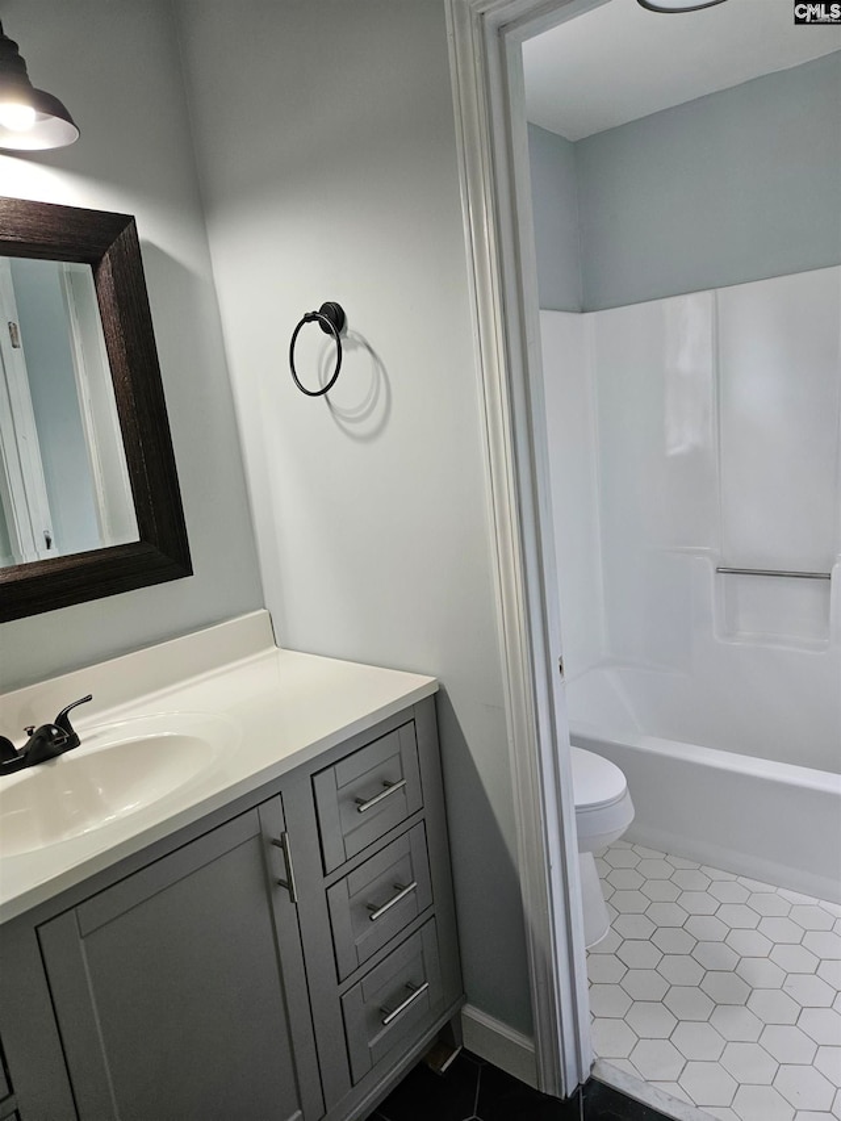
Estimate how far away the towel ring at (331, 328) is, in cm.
164.0
